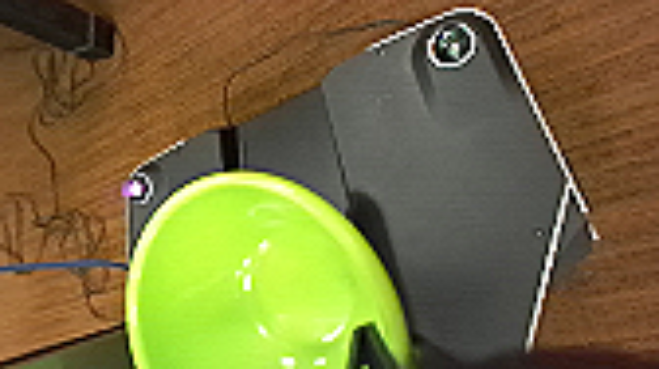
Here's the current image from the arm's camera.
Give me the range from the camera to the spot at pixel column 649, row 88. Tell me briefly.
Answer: It's roughly 513 mm from the lens.
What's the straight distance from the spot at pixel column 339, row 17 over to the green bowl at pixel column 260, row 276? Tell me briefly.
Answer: roughly 713 mm
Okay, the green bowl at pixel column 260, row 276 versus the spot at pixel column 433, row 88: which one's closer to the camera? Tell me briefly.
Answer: It's the green bowl at pixel column 260, row 276.
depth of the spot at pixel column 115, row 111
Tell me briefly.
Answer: Roughly 1013 mm.
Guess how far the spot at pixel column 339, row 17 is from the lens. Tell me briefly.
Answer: Somewhere near 757 mm.
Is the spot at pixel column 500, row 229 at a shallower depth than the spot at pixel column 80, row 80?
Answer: Yes
